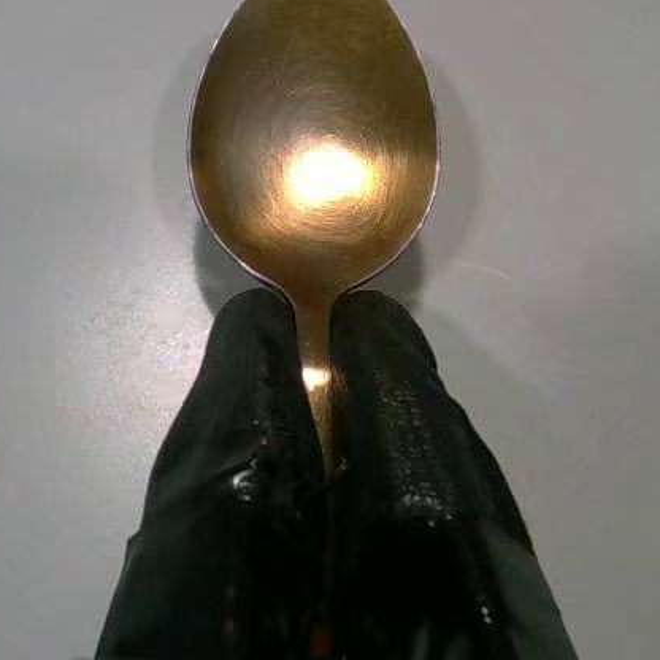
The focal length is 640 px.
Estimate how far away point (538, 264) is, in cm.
12.5
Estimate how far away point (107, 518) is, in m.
0.11
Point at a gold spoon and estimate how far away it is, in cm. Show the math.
Location: (314, 138)
Edges: (190, 162), (409, 242)
Apparent size = √((409 - 190)² + (242 - 162)²) = 233 px
Physical size ≈ 4.0 cm
Depth = focal length × physical size / apparent size = 640 × 4.0 / 233 = 11.0 cm
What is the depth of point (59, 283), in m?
0.13
